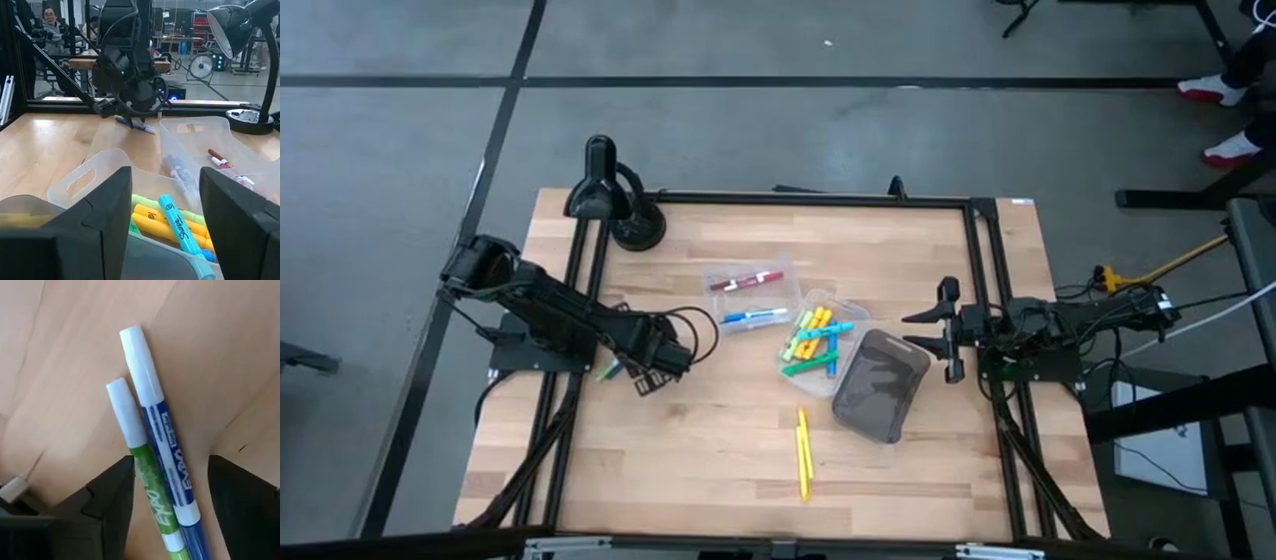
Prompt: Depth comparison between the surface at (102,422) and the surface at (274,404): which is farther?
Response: the surface at (102,422)

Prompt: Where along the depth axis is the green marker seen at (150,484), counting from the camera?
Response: approx. 11.8 cm

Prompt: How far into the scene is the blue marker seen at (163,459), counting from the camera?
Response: approx. 11.0 cm

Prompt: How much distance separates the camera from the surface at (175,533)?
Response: approx. 12.5 cm

